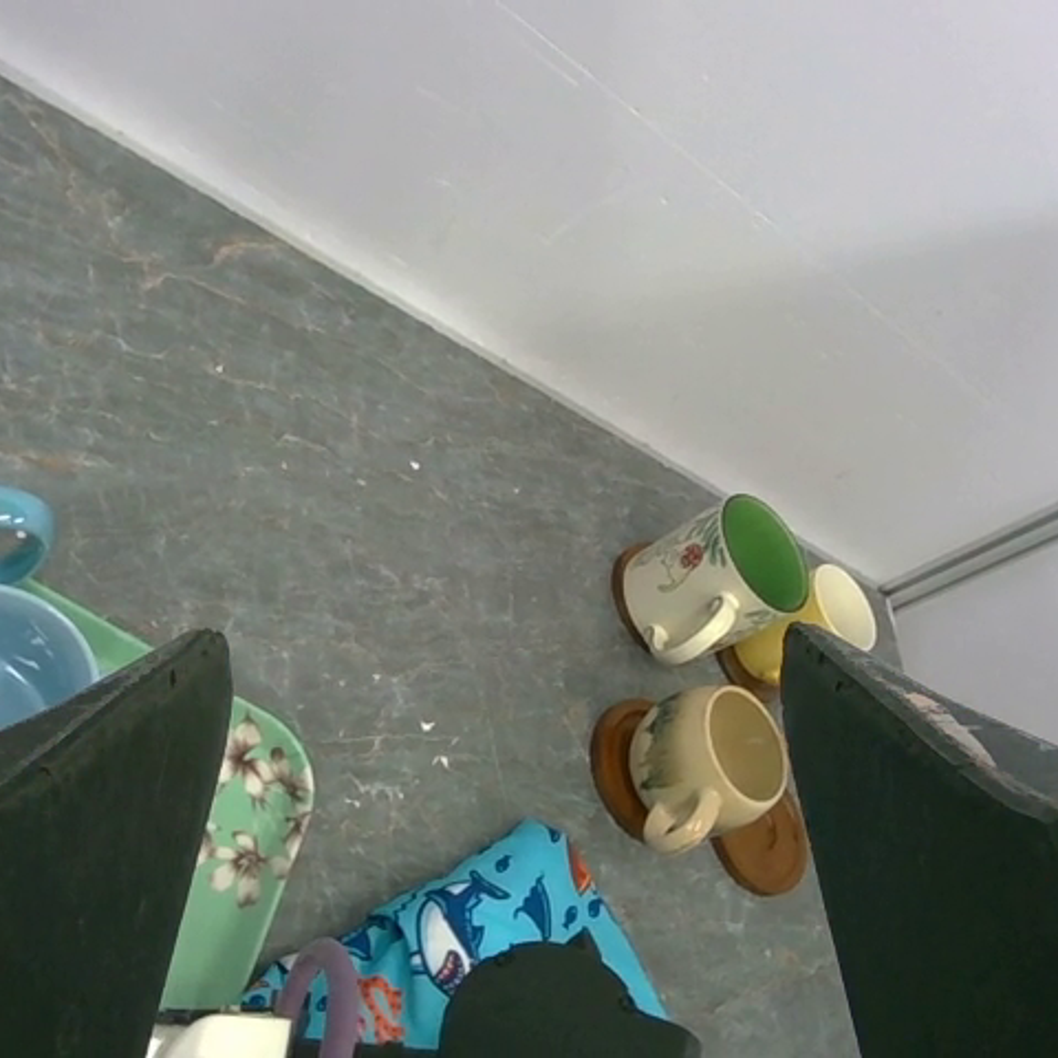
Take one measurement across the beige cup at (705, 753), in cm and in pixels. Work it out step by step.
Actual size ≈ 9.6 cm
Edge pixels: (694, 688), (720, 831)
Size in the image = √((720 − 694)² + (831 − 688)²) = 145 px
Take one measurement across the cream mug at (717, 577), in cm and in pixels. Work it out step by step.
Actual size ≈ 14.8 cm
Edge pixels: (633, 624), (792, 537)
Size in the image = √((792 − 633)² + (624 − 537)²) = 181 px
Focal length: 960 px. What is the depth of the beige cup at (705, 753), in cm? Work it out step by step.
Distance from the camera = focal length × actual size / size in the image = 960 × 9.6 / 145 = 63.6 cm
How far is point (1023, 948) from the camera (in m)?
0.078
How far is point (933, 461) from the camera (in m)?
0.960
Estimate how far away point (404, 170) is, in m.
0.716
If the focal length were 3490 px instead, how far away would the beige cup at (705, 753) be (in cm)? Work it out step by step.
Distance from the camera = focal length × actual size / size in the image = 3490 × 9.6 / 145 = 231.1 cm
